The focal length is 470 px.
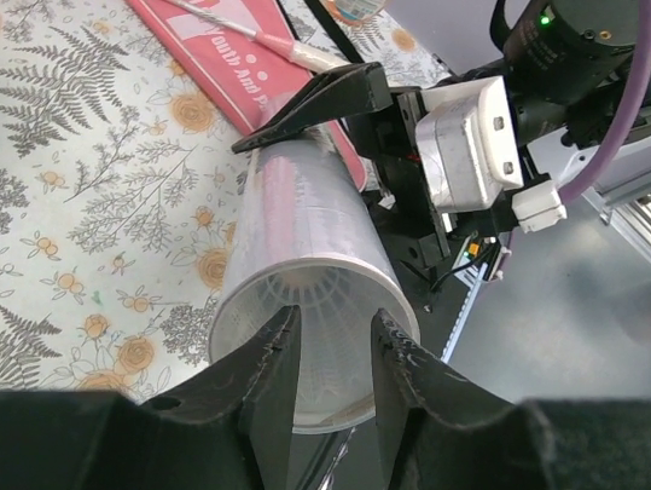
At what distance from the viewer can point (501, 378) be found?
55.9 cm

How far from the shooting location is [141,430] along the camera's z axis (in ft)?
0.131

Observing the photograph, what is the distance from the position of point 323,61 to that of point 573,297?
1.579 feet

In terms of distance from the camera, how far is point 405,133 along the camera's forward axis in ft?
0.875

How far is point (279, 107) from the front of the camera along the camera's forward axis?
0.507 metres

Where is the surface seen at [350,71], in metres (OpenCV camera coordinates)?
(0.013, -0.088, 0.243)

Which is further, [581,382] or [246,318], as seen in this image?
[581,382]

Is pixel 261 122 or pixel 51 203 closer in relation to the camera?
pixel 51 203

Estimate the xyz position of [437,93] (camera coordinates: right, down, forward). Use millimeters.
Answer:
(55, -73, 228)

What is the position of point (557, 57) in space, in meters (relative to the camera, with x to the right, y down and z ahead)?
(0.113, -0.091, 0.225)

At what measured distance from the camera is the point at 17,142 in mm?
411

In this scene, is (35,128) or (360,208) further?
(35,128)

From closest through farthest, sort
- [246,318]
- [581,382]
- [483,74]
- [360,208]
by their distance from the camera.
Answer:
[246,318], [360,208], [483,74], [581,382]

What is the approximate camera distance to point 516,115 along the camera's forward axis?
27.3 cm

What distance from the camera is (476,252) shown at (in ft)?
2.019

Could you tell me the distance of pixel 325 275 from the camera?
203mm

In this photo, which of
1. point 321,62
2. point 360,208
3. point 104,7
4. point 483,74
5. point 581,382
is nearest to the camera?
point 360,208

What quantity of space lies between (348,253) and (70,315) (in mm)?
323

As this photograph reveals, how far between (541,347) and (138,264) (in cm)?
50.3

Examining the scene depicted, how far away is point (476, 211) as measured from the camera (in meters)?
0.204

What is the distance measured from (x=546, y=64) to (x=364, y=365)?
0.579 ft

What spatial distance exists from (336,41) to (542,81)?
441 mm

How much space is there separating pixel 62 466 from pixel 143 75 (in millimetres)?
521
